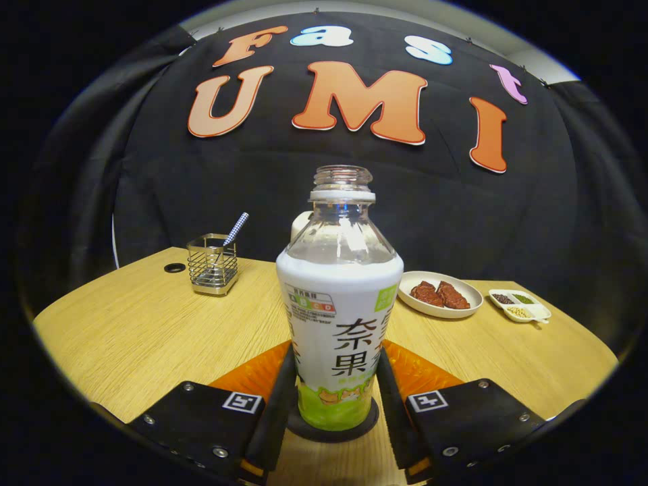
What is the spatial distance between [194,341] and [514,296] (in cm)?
62.6

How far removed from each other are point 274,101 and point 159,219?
54.1 centimetres

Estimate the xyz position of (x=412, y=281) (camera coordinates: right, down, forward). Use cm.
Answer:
(18.9, 9.3, 44.3)

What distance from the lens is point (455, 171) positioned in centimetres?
49.1

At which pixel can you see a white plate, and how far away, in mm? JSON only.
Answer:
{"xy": [472, 294], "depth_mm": 359}

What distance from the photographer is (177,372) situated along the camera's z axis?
0.487 feet

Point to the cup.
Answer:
(300, 223)

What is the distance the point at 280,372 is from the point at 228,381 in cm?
3.0

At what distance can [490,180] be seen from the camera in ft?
1.604

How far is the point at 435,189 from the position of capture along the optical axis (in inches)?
19.96

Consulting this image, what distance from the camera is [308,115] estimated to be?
47.6 centimetres

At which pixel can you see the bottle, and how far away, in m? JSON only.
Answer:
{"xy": [339, 317], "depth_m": 0.083}

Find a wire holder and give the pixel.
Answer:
(212, 264)

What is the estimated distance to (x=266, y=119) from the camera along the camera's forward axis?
487mm

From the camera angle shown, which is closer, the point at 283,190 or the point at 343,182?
the point at 343,182

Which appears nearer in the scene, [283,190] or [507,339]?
[507,339]

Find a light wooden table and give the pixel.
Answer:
(129, 337)

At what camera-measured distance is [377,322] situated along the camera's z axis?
0.291 feet

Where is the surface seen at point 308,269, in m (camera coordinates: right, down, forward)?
(-0.006, 0.011, 0.082)

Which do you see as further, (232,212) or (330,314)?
(232,212)

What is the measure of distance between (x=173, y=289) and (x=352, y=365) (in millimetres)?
359

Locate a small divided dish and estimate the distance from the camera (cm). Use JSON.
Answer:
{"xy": [520, 305], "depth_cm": 30.6}

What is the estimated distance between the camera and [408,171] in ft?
1.639
